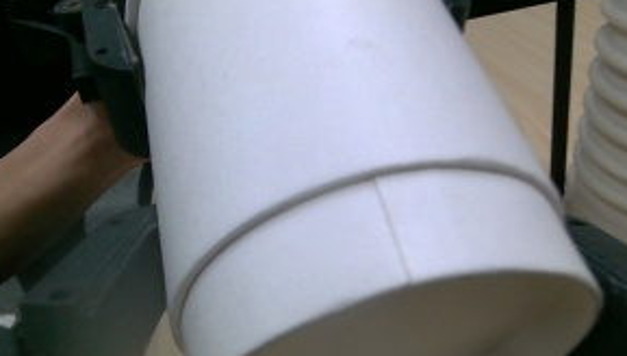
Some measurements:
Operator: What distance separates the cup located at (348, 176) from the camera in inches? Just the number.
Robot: 2.2
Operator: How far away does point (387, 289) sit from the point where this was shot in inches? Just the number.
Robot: 2.3
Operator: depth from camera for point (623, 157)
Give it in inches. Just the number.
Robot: 6.5
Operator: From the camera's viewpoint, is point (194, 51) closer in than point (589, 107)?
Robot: Yes
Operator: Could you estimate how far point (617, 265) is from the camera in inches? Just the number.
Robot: 2.9
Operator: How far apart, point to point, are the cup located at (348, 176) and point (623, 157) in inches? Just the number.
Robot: 5.9
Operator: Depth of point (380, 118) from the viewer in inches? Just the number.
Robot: 2.3
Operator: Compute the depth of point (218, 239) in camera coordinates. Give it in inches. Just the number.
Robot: 2.7
